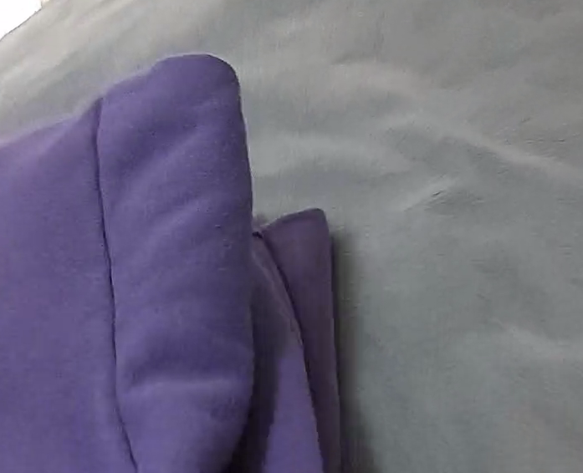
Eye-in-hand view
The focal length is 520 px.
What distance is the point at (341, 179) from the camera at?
27.5 cm
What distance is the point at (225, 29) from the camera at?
45.8 cm
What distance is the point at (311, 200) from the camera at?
27.3 cm
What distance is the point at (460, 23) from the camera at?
33.1 cm
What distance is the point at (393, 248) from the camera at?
23.3 cm
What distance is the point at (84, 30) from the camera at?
67.0 cm
